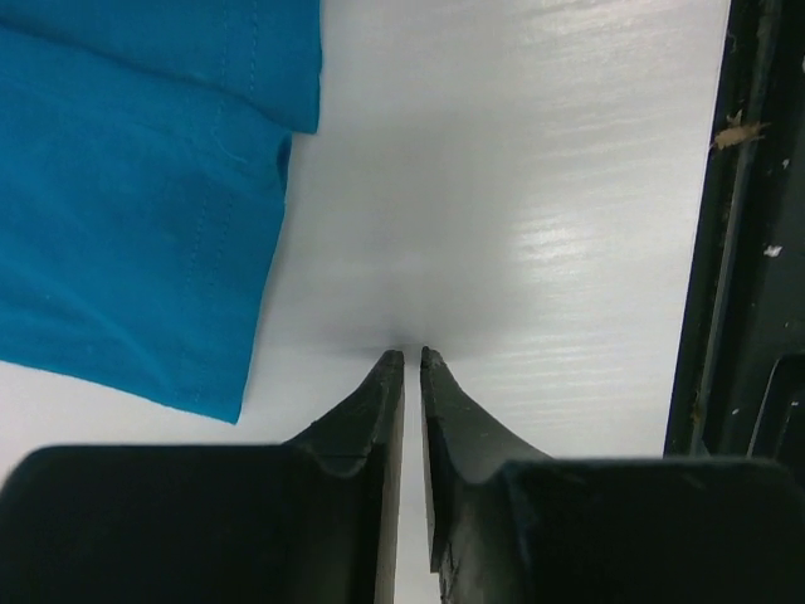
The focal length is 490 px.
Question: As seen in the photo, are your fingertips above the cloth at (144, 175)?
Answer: No.

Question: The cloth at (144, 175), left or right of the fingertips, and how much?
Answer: The sideways correction needed to align the end effector with the cloth at (144, 175) is 6.9 cm left.

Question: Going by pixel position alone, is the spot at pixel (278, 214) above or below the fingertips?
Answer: In the 2D image, the spot at pixel (278, 214) is above the fingertips.

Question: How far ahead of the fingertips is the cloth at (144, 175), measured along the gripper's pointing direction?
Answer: The remaining forward travel before the fingers are even with the cloth at (144, 175) is 2.3 cm.

